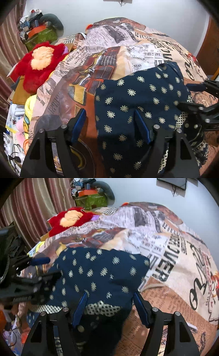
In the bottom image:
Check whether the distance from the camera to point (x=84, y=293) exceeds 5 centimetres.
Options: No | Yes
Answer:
Yes
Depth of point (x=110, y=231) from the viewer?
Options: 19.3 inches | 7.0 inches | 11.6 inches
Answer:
11.6 inches
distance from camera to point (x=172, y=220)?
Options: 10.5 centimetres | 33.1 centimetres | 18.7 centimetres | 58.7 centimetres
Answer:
33.1 centimetres
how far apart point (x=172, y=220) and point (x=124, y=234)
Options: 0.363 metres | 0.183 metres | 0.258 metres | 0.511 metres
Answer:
0.363 metres
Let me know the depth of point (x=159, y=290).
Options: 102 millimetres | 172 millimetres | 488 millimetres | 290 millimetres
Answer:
172 millimetres
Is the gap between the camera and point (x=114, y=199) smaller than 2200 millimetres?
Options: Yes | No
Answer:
Yes
